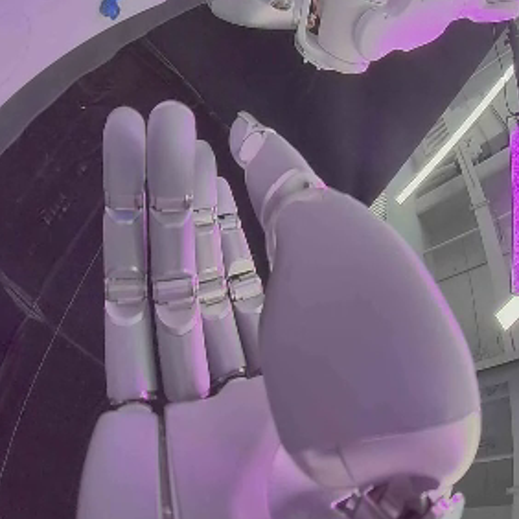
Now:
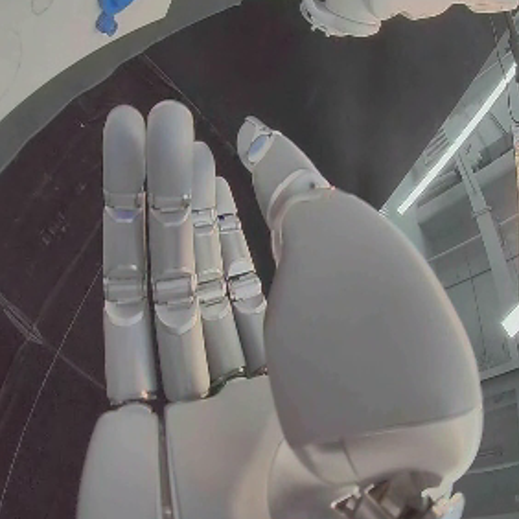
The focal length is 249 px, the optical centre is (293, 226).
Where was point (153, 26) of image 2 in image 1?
[155, 10]
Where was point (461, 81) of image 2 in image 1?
[461, 73]
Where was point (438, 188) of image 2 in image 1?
[438, 180]
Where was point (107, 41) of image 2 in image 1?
[110, 24]
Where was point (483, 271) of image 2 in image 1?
[479, 264]
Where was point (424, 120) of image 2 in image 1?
[423, 110]
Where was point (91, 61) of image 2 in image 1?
[94, 44]
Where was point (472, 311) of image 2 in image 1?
[467, 303]
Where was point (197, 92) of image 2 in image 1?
[197, 76]
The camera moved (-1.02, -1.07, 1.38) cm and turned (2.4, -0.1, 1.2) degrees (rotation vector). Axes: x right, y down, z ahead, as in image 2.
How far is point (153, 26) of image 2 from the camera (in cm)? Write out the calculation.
Same point in image 1: (155, 10)
Lens distortion: too large to triangulate
Depth ≈ 32.5 cm
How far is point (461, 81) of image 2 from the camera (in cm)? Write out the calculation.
Same point in image 1: (461, 73)
Lens distortion: too large to triangulate
Depth ≈ 102.4 cm
